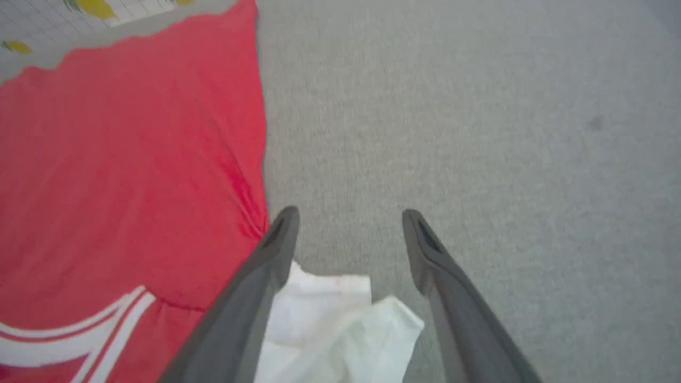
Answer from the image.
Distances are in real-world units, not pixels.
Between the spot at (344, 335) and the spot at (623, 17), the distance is 37.0 centimeters.
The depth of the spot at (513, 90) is 19.8 centimeters.
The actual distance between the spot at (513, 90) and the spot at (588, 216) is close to 10.3 centimeters.
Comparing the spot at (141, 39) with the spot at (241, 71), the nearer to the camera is the spot at (241, 71).
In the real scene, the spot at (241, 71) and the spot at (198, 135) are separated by 7.1 centimeters, point to point.
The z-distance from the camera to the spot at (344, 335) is 14.0 centimeters.
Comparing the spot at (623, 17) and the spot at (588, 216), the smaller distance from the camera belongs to the spot at (588, 216).
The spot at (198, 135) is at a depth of 20.5 centimeters.
